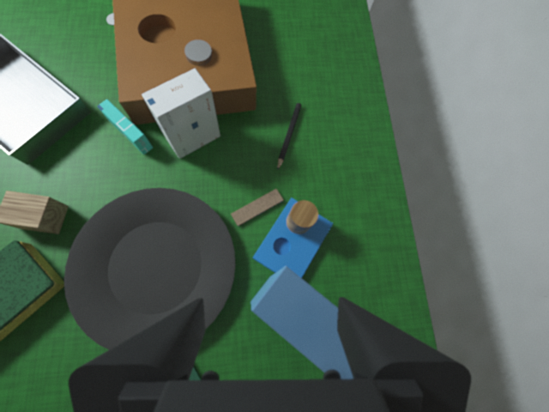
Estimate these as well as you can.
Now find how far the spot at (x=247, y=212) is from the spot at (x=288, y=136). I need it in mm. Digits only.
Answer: 117
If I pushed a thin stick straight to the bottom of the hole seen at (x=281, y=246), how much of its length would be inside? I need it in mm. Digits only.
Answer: 8
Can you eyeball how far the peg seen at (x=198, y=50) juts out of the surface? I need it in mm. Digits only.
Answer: 8
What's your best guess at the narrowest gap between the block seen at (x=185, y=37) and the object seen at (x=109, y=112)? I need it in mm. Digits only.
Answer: 5
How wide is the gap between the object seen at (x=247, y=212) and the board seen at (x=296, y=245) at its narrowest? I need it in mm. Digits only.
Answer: 7
